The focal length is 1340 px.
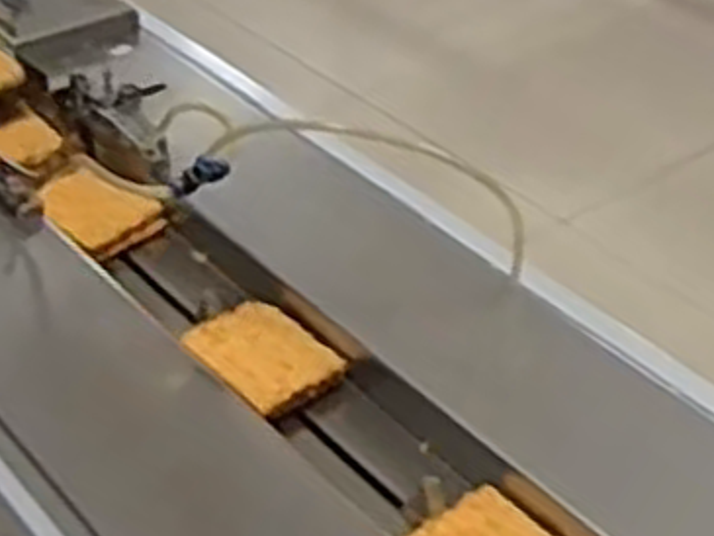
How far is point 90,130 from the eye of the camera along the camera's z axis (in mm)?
1082

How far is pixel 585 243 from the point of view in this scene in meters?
2.123

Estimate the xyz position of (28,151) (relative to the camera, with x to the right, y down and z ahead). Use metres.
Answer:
(-0.265, -0.094, 1.102)

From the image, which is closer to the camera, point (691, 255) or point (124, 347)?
point (124, 347)

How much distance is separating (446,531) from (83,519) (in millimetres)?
202

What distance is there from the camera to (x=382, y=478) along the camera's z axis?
2.653ft

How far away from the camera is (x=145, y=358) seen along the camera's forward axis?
37.41 inches

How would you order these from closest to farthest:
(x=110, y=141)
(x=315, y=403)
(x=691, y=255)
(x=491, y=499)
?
(x=491, y=499)
(x=315, y=403)
(x=110, y=141)
(x=691, y=255)

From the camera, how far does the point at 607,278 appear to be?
2.075 m

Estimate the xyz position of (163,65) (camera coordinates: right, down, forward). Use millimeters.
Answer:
(-166, -174, 1166)

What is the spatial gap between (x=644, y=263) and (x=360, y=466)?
1.407 metres

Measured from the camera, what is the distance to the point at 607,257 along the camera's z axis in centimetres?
211.7

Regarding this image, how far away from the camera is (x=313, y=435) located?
32.94 inches

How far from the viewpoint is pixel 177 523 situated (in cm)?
74.5

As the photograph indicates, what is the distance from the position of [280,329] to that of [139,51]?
0.386m

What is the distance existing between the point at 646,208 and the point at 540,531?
1.656 m

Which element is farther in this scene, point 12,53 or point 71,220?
point 12,53

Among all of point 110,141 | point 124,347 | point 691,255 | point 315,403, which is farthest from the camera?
point 691,255

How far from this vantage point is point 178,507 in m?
0.755

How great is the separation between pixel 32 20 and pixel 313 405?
0.516 m

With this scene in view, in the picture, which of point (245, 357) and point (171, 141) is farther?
point (171, 141)

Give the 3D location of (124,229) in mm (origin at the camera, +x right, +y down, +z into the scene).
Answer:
(-170, -28, 993)

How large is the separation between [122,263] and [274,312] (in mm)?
150
